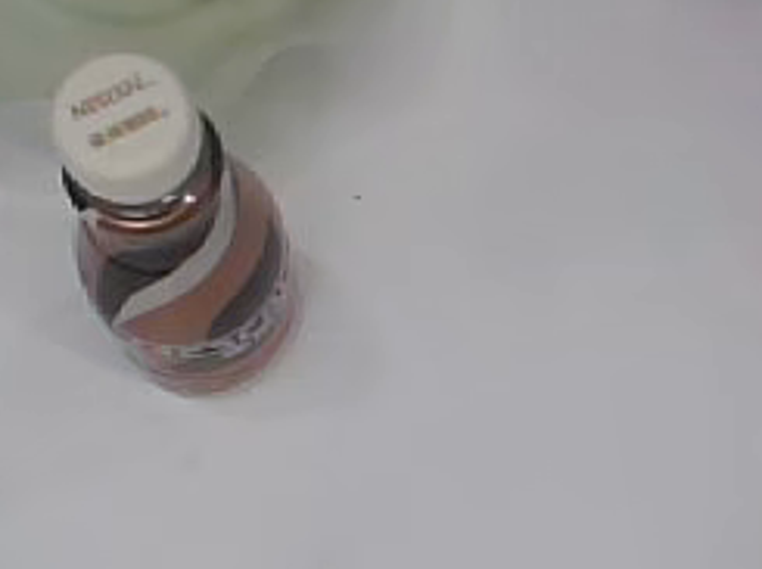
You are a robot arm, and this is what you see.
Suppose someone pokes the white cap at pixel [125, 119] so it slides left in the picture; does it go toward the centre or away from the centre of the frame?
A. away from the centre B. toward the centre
A
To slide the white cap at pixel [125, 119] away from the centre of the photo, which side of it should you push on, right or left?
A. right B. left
A
